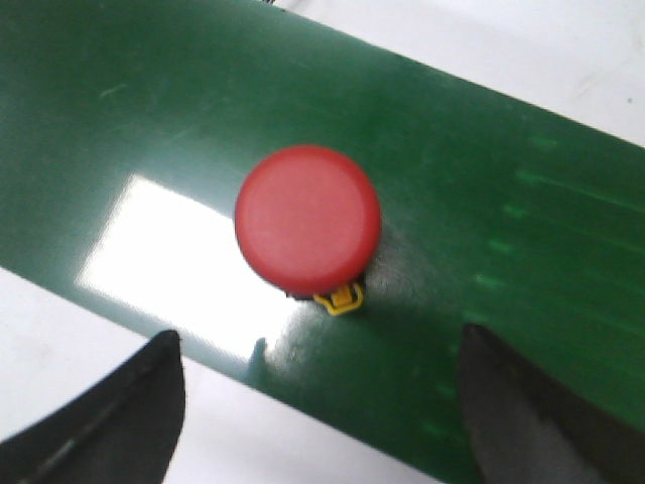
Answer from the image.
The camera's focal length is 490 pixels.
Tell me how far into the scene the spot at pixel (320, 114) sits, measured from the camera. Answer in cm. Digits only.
20.8
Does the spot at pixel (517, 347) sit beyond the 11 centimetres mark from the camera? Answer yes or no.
Yes
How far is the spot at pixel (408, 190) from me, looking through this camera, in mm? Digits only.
201
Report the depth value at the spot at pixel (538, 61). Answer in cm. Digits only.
27.9
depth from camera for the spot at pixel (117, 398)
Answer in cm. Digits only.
8.3
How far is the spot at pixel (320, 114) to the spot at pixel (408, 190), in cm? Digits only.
4.9
